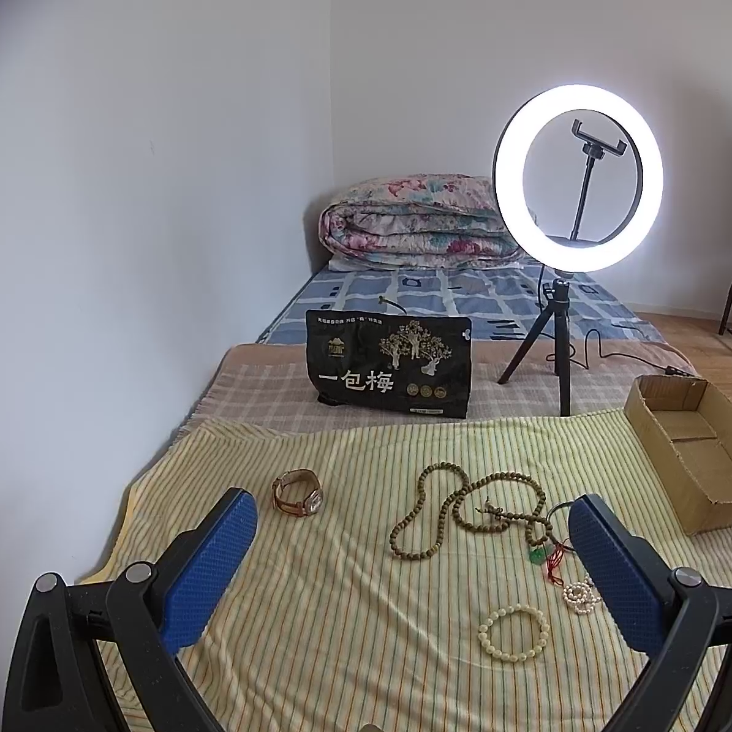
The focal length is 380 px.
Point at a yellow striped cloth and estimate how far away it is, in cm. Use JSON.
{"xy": [327, 637], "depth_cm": 26.8}
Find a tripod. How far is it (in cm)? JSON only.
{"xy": [558, 297], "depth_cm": 49.3}
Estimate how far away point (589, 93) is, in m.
0.295
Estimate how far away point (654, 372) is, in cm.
62.8
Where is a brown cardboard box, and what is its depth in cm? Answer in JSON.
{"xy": [721, 476], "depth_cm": 37.7}
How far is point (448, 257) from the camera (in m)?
1.239
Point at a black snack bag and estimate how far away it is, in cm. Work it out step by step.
Pixel: (402, 363)
Opposite edges: (307, 359), (471, 368)
Size in the image = sqrt((471 - 307)^2 + (368 - 359)^2) = 164 px
Physical size ≈ 23.5 cm
Depth = focal length * physical size / size in the image = 380 * 23.5 / 164 = 54.5 cm
